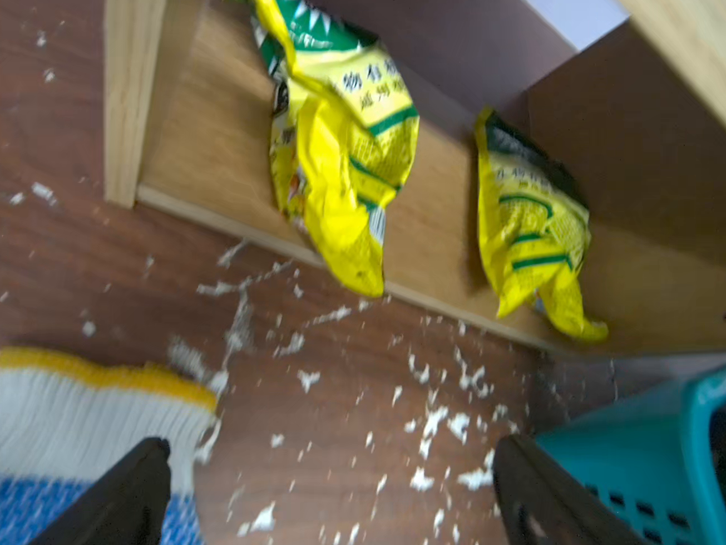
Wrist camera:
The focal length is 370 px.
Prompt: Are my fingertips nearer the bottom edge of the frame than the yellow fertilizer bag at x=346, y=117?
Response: yes

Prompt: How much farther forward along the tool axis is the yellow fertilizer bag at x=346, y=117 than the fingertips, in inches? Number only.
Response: 4.0

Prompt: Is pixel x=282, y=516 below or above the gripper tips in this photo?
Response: below

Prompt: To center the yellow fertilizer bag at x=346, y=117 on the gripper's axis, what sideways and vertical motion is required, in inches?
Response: 0.4 to the right, then 2.4 up

